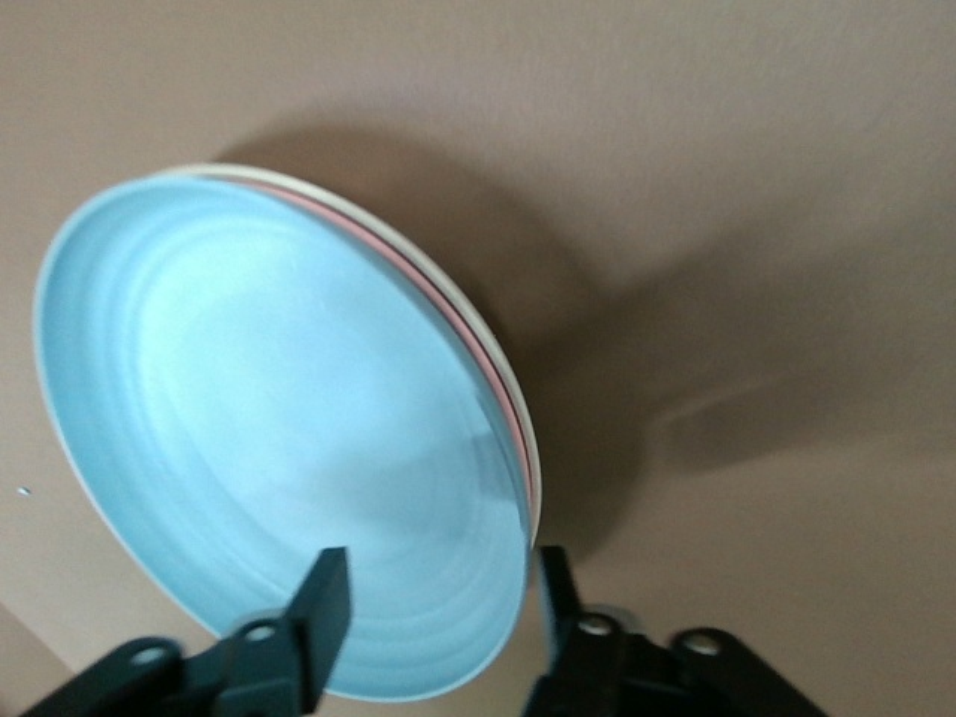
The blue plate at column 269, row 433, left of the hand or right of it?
Left

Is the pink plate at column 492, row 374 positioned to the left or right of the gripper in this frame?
Right

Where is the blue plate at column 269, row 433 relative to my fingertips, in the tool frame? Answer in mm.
Left 70 mm, up 25 mm and forward 63 mm

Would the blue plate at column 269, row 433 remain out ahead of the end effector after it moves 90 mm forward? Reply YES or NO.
NO

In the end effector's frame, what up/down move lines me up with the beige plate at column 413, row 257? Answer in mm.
Up 88 mm

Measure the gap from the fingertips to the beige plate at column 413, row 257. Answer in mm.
Around 89 mm

